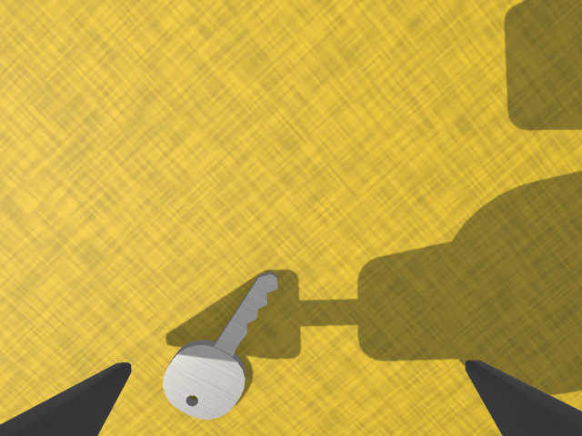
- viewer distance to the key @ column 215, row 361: 14cm
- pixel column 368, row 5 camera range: 13cm
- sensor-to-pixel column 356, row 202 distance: 14cm
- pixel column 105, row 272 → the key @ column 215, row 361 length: 5cm
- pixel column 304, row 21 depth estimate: 13cm
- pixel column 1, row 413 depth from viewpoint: 15cm
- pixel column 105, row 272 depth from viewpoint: 14cm
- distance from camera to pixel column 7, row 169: 13cm
